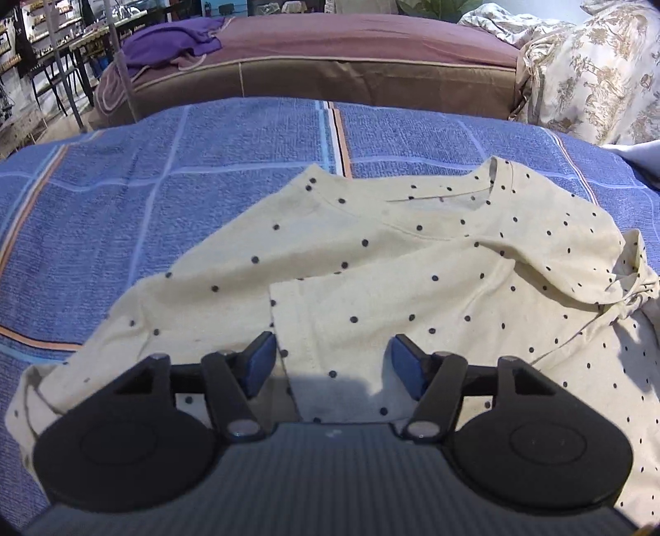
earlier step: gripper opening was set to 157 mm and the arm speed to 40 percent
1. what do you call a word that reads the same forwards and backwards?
a palindrome
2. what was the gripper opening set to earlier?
the gripper opening was set to 157 mm.
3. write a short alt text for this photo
a black gripper reaches toward a cream shirt with dark dots spread out on a blue cover.
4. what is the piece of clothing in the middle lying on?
it's lying on a blue bedspread with light stripes.
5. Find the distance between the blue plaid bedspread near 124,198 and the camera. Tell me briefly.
Close to 21.6 cm.
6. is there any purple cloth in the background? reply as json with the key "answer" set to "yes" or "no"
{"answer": "yes"}
